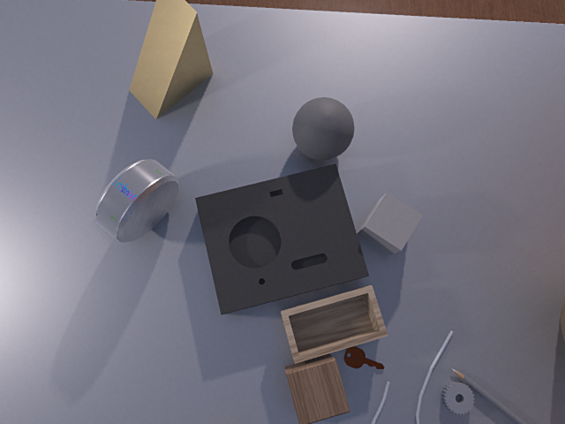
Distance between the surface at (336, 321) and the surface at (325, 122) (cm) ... 20.6
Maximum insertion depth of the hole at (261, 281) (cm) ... 0.5
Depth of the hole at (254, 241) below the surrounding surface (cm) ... 0.8
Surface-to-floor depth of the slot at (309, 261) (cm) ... 0.5
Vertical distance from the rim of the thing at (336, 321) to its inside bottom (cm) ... 2.9
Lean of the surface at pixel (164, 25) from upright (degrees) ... 38
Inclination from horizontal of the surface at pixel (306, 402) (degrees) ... 0
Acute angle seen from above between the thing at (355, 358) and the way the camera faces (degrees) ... 75
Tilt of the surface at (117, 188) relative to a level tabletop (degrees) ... 4
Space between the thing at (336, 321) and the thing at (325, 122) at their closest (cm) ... 13.9
